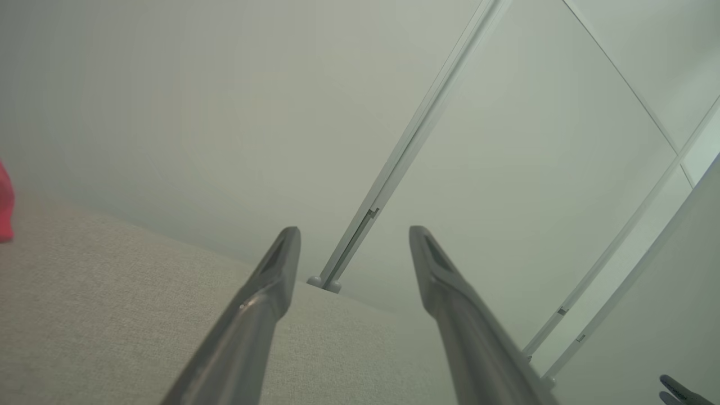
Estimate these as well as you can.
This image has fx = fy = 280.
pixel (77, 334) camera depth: 0.213 metres
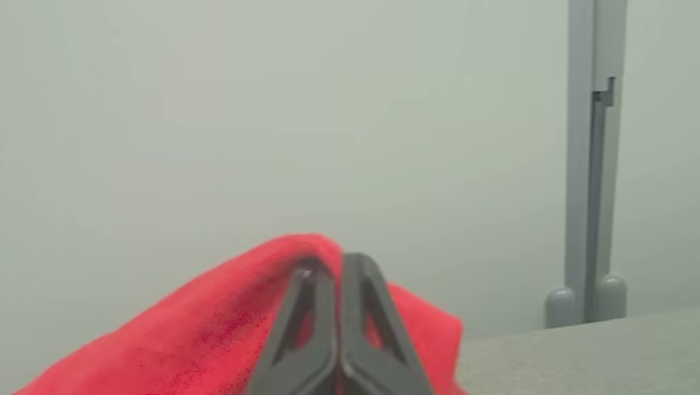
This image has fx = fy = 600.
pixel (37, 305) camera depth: 0.730 metres
